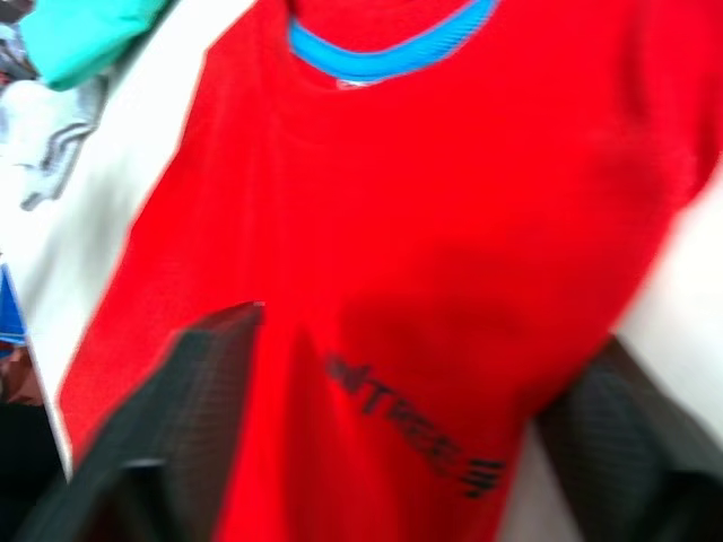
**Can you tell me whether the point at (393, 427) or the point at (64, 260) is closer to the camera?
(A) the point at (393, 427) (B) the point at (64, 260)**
(A)

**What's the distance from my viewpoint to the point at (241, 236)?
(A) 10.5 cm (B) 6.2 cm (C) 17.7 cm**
(C)

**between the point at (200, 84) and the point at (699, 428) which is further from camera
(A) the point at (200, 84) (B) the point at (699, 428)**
(A)

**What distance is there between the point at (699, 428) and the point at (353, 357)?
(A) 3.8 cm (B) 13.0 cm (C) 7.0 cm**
(C)

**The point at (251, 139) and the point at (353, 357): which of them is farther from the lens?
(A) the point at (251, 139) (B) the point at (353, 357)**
(A)

